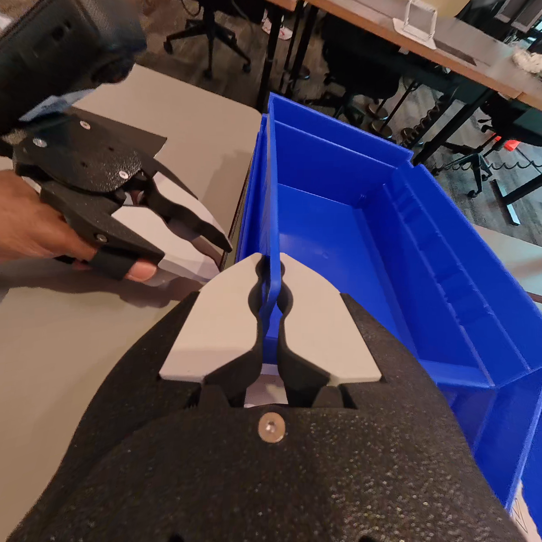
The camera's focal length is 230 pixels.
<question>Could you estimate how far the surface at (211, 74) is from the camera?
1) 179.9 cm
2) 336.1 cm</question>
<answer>1)</answer>
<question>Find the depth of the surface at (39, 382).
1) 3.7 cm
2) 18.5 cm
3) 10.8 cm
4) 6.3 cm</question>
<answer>2)</answer>
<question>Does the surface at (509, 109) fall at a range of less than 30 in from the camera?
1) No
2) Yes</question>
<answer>1)</answer>
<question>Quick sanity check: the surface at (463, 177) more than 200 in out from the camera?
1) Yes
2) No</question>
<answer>2)</answer>
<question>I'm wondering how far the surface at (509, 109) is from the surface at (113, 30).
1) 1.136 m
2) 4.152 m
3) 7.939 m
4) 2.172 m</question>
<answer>4)</answer>
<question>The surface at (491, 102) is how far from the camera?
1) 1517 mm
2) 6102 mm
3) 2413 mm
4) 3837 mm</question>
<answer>1)</answer>
